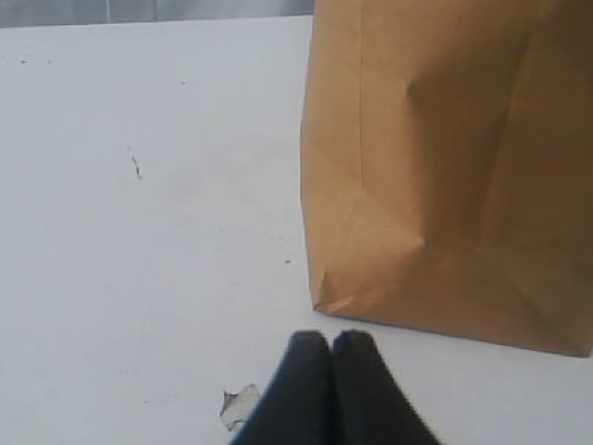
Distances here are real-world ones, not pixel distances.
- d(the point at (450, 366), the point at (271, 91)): 12 inches
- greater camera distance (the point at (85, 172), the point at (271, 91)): the point at (271, 91)
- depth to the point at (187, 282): 16 inches
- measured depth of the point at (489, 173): 12 inches
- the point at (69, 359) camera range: 14 inches
